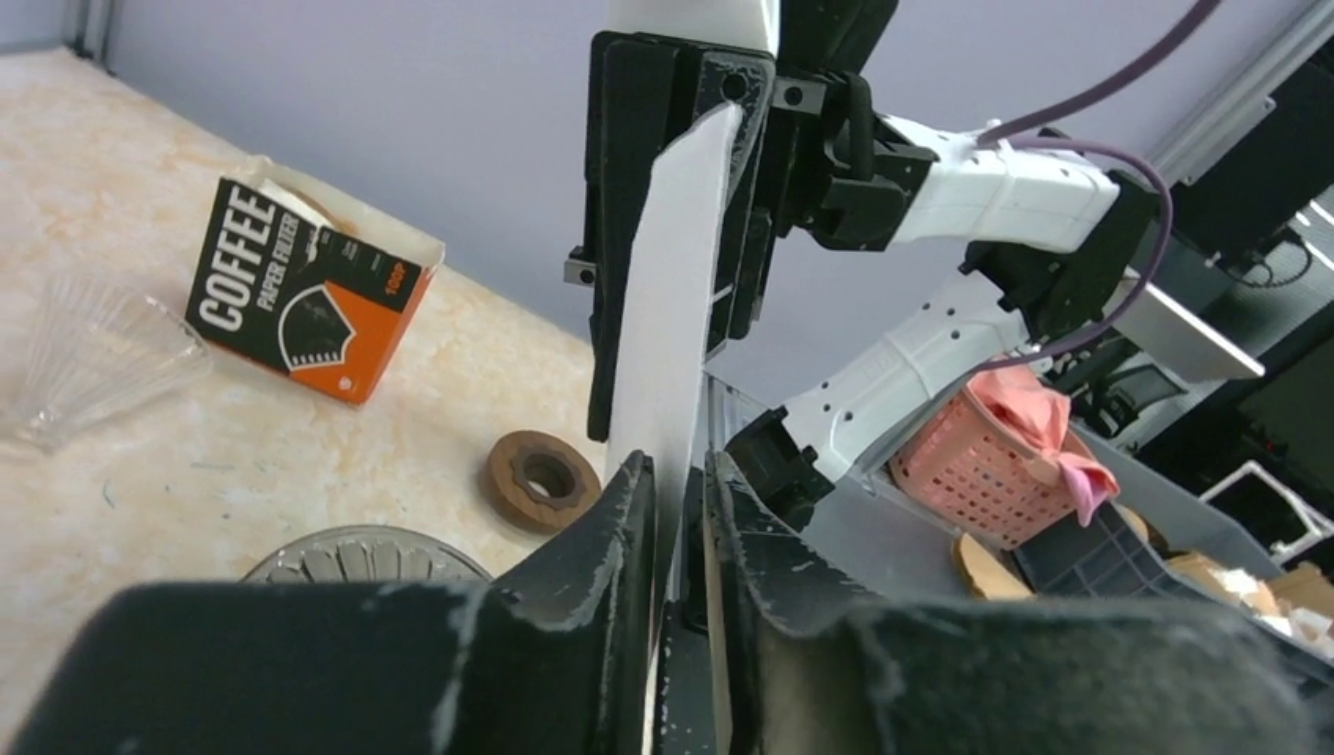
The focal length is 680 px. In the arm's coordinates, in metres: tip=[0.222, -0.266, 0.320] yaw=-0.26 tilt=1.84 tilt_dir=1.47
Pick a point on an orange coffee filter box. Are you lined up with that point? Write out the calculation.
Orange coffee filter box: at (316, 268)
Where the gripper would land if lowered straight down: below the picture
Gap right in the picture ~ -0.176 m
Gap up in the picture ~ 0.316 m
Picture right, in the arm's axes = (cos(yaw), sin(yaw)) = (cos(-0.26), sin(-0.26)) = (0.966, -0.257)
Picture up, in the arm's axes = (-sin(yaw), cos(yaw)) = (0.257, 0.966)
Move = gap right * picture right + gap up * picture up = -0.176 * (0.966, -0.257) + 0.316 * (0.257, 0.966) = (-0.089, 0.350) m
Goal = tip + move = (0.222, -0.266) + (-0.089, 0.350) = (0.133, 0.084) m
Distance to move = sqrt((-0.089)**2 + 0.350**2) = 0.361 m
Lined up (within 0.02 m)? 0.361 >= 0.02, so no
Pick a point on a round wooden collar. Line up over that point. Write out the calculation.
Round wooden collar: at (540, 472)
Where the gripper would land if lowered straight down: below the picture
Gap right in the picture ~ 0.030 m
Gap up in the picture ~ 0.326 m
Picture right, in the arm's axes = (cos(yaw), sin(yaw)) = (cos(-0.26), sin(-0.26)) = (0.966, -0.257)
Picture up, in the arm's axes = (-sin(yaw), cos(yaw)) = (0.257, 0.966)
Move = gap right * picture right + gap up * picture up = 0.030 * (0.966, -0.257) + 0.326 * (0.257, 0.966) = (0.113, 0.307) m
Goal = tip + move = (0.222, -0.266) + (0.113, 0.307) = (0.335, 0.041) m
Distance to move = sqrt(0.113**2 + 0.307**2) = 0.327 m
Lined up already (within 0.02 m)? 0.327 >= 0.02, so no
